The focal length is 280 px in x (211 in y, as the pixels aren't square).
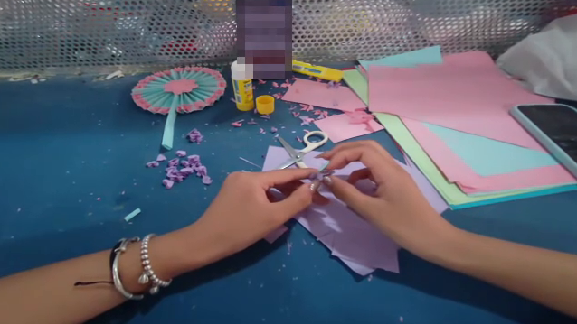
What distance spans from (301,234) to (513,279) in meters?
0.152

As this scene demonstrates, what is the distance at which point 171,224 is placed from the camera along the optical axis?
28.7cm

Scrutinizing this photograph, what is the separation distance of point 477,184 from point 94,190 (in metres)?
0.406

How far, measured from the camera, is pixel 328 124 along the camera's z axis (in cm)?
37.9

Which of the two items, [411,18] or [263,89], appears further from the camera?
[411,18]

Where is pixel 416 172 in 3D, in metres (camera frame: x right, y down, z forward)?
(0.139, 0.012, 0.336)

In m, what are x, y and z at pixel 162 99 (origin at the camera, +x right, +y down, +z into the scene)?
(-0.184, -0.119, 0.384)

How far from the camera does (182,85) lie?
40.3cm

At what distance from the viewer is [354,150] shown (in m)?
0.257

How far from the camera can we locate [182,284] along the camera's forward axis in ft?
0.820

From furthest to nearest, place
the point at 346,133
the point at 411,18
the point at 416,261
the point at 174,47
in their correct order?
the point at 411,18, the point at 174,47, the point at 346,133, the point at 416,261

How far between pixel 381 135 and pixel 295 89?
0.158 metres

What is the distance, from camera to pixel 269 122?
0.379m

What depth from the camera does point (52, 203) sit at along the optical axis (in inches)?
11.41

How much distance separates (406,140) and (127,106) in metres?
0.393

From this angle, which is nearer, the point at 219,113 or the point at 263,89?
the point at 219,113

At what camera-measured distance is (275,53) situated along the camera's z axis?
40.0cm

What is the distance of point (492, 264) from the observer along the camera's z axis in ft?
0.765

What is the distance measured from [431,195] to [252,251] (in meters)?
0.193

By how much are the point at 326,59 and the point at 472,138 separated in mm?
274

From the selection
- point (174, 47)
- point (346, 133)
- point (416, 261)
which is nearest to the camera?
point (416, 261)

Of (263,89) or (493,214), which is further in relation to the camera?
(263,89)

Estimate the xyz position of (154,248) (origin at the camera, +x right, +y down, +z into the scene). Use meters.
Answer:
(-0.101, 0.085, 0.221)
